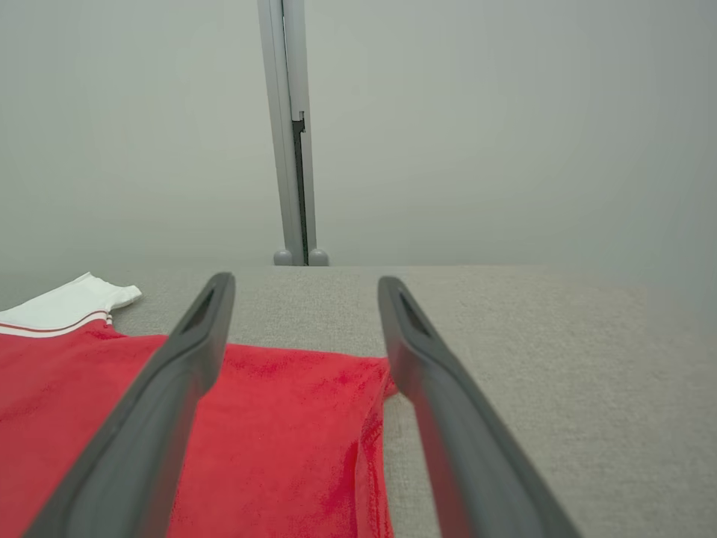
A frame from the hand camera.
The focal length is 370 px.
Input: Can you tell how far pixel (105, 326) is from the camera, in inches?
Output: 11.4
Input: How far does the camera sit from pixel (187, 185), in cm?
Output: 65.0
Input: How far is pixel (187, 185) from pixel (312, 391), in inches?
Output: 21.7
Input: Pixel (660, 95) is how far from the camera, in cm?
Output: 57.3
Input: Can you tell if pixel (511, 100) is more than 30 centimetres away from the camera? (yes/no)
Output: Yes.
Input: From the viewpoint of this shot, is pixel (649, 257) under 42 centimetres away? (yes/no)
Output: No.
